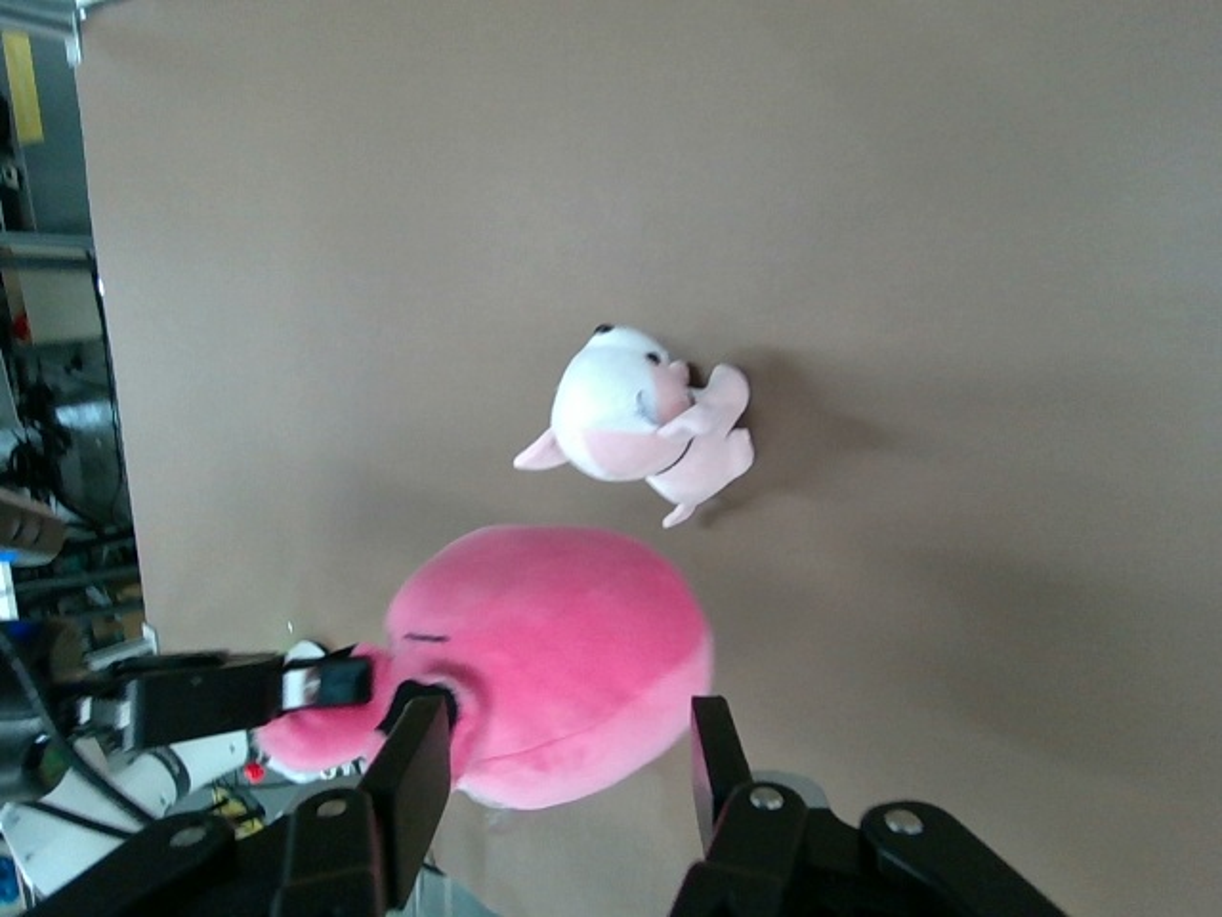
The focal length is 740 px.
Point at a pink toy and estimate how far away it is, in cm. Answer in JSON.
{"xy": [566, 652], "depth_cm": 23.7}
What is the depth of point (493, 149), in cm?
74.6
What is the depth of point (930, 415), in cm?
54.3
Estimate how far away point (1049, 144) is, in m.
0.469
